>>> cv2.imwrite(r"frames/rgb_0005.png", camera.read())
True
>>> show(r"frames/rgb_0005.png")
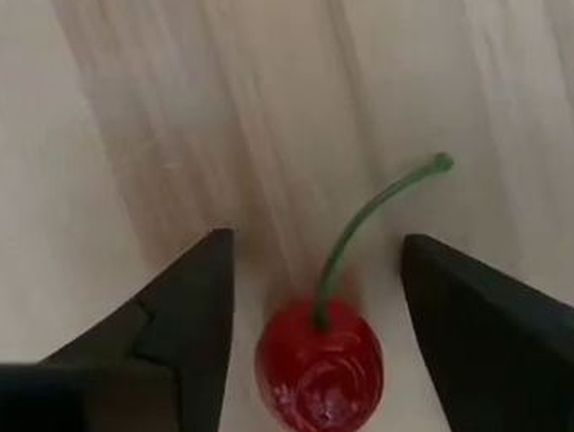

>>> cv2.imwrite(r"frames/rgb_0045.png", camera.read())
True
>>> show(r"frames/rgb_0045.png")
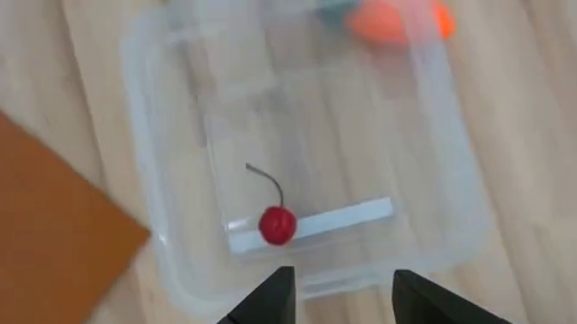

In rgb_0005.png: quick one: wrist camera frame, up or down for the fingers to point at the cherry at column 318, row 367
down
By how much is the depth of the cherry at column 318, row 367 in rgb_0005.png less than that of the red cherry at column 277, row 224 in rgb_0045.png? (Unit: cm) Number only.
15.3
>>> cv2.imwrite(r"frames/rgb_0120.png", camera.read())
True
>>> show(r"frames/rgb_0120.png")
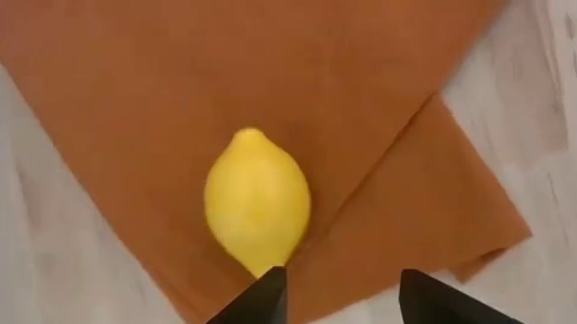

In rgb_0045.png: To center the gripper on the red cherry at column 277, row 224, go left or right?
left
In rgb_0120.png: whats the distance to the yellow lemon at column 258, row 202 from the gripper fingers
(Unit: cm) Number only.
5.8
